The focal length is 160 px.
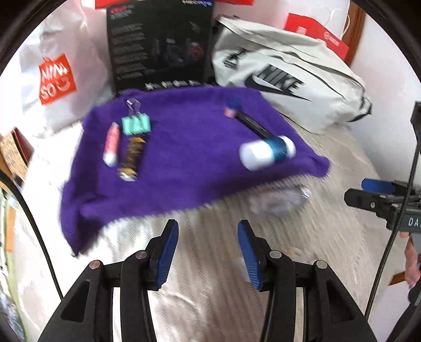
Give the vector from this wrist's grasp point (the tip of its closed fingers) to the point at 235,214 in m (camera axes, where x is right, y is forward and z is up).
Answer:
(0.033, 0.056, -0.002)

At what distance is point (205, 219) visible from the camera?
179 millimetres

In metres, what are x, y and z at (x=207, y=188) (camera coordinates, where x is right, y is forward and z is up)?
(-0.001, 0.162, -0.005)

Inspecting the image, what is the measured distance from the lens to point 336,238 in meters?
0.176

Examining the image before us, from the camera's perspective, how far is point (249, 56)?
0.859ft

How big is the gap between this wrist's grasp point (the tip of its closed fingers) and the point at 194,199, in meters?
0.046

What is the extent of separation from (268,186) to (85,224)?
23.0 cm

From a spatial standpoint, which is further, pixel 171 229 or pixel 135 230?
pixel 135 230

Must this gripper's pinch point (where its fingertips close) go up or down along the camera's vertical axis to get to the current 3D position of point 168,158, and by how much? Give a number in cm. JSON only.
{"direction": "up", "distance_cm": 6.7}

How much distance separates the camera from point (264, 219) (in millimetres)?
186

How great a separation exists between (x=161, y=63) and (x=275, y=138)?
27.5cm

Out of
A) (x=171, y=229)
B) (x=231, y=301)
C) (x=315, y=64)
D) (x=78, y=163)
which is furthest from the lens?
(x=315, y=64)

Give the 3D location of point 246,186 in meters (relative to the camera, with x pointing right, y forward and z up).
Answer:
(0.045, 0.187, -0.004)

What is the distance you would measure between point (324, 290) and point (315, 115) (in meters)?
0.338

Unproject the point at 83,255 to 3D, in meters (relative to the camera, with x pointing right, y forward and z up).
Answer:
(-0.148, 0.134, -0.087)

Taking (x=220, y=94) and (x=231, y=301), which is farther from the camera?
(x=220, y=94)

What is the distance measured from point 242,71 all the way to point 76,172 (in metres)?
0.353

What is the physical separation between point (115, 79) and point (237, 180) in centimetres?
33.0

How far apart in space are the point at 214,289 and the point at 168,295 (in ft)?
0.155

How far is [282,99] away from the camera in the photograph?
279 mm

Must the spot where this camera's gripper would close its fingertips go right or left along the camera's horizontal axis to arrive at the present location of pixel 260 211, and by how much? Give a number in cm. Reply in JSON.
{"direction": "right", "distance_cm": 6.5}

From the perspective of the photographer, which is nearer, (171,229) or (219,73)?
(171,229)

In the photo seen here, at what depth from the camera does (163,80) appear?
11.75 inches

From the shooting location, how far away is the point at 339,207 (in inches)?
8.11

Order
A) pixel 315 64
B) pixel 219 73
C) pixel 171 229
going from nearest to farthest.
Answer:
pixel 171 229 < pixel 315 64 < pixel 219 73

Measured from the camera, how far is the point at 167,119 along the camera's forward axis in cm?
25.7

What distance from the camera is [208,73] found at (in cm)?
32.6
